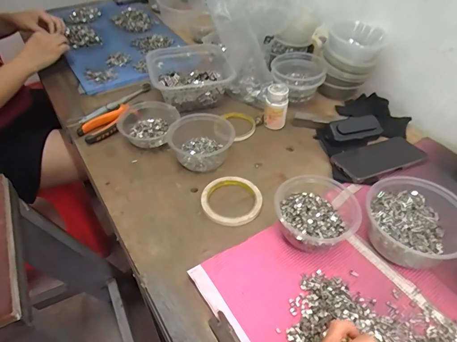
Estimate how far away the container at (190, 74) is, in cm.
76.1
